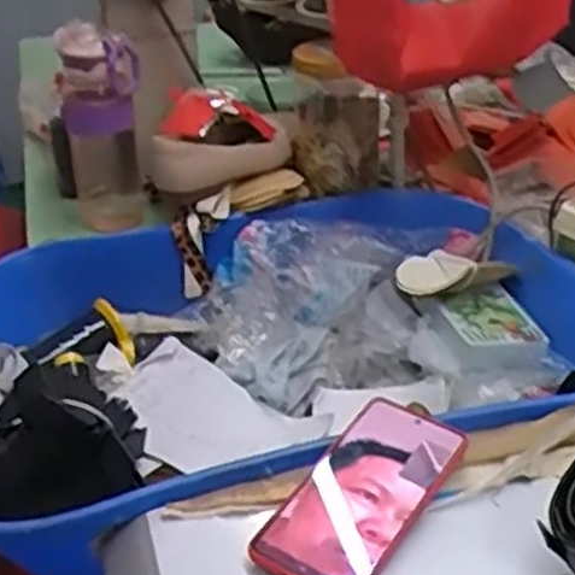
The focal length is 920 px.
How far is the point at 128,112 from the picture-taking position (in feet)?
3.45

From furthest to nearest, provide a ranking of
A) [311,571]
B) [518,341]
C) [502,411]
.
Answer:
[518,341], [502,411], [311,571]

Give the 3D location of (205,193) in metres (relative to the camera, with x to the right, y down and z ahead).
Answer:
(-0.095, -0.109, 1.073)

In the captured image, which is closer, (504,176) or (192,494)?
(192,494)

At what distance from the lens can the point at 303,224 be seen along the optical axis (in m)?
1.05

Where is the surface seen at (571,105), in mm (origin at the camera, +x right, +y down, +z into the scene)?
(353, -225, 1151)

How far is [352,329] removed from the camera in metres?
0.98

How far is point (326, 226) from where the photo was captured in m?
1.06

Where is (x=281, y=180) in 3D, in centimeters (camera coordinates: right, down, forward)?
(-0.7, -12.9, 111.0)

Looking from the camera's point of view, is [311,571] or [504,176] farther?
[504,176]

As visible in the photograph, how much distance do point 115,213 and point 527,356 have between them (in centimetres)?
53.2

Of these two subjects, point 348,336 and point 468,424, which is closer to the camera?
point 468,424

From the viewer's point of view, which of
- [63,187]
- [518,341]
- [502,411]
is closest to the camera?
[502,411]

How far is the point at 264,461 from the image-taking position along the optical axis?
0.66 metres

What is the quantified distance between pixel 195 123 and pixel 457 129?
0.33 m

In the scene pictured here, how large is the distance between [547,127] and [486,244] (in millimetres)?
180

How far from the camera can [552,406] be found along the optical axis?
0.70m

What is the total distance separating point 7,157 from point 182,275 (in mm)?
1862

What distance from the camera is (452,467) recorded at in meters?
0.63

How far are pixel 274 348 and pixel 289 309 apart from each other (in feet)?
0.21

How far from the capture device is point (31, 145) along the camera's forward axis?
1.28 m

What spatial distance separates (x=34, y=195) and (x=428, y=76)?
1.716 feet

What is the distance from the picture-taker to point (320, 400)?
92.0cm
